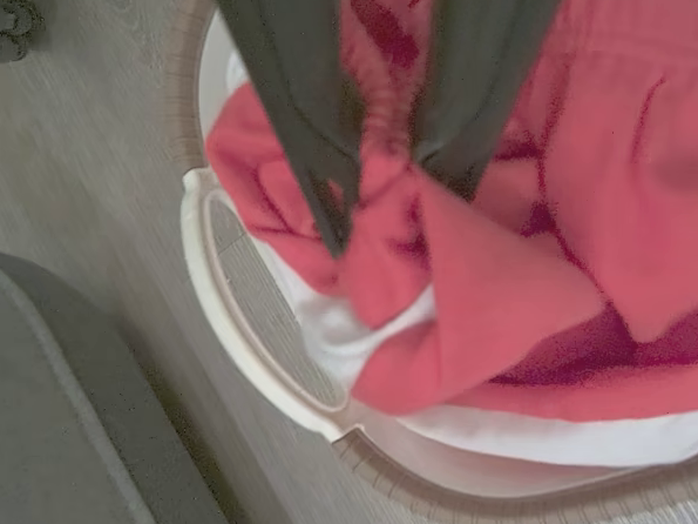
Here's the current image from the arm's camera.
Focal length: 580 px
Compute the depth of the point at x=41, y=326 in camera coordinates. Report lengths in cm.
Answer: 33.3 cm
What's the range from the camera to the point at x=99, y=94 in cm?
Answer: 46.6 cm
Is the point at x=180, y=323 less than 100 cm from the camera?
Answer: Yes
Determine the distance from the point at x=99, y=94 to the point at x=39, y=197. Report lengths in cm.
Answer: 11.3 cm
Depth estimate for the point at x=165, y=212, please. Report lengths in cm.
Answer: 44.7 cm
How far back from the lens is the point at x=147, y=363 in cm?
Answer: 46.7 cm
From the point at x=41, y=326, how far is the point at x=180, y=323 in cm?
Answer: 12.6 cm
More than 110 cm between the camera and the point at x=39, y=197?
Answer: No
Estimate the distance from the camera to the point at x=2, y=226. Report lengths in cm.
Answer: 53.5 cm
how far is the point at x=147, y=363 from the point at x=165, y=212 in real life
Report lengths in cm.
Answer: 12.4 cm
